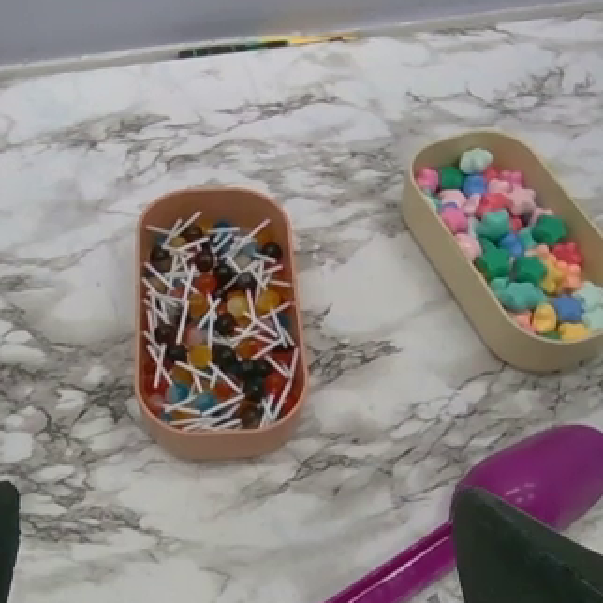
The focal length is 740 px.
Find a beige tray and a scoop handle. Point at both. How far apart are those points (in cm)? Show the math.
Beige tray: pixel (527, 351), depth ≈ 47.2 cm
Scoop handle: pixel (371, 598), depth ≈ 39.3 cm
Difference across the image ≈ 17.8 cm
Depth difference = 47.2 - 39.3 = 7.9 cm
Straight-line distance = √(difference across the image² + depth difference²) = √(17.8² + 7.9²) = 19.5 cm
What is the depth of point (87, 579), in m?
0.415
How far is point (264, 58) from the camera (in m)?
0.641
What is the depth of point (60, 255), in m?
0.525
